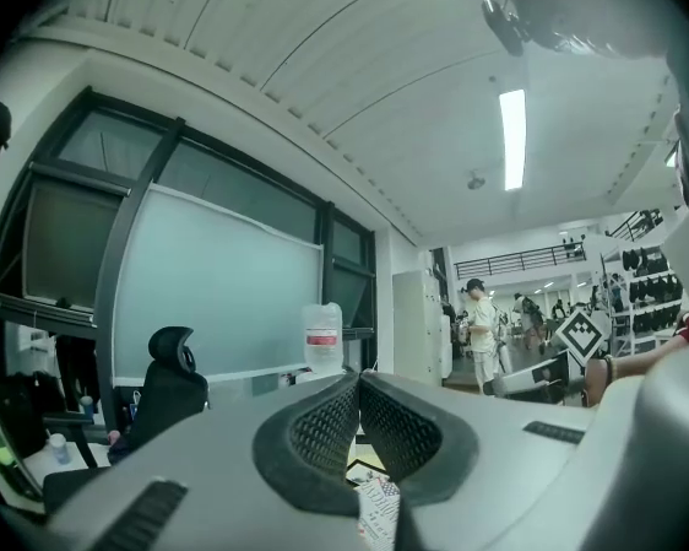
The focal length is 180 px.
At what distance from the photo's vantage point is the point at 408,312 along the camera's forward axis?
2152 mm

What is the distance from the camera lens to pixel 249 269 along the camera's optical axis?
137.1 centimetres

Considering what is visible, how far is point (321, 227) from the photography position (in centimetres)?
206.8

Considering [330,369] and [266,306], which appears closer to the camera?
[330,369]

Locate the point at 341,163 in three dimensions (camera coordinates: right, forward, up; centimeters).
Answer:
(-4.0, 180.0, 117.2)

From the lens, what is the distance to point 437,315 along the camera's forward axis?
92.97 inches

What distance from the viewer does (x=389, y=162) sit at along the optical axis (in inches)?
72.36

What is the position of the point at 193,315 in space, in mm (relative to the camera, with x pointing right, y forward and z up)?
(-983, 1006, -249)

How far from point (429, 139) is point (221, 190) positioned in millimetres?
1929

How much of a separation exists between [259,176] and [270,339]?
1.481m

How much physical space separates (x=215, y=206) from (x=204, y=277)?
0.537 meters

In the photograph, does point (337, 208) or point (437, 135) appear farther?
point (337, 208)

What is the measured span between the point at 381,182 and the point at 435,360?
93.84 inches

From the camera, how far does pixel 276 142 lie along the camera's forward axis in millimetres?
1320

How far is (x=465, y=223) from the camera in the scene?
111.98 inches

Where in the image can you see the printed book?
(379, 514)

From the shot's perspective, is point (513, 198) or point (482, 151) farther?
point (513, 198)

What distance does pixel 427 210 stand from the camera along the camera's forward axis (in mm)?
2624
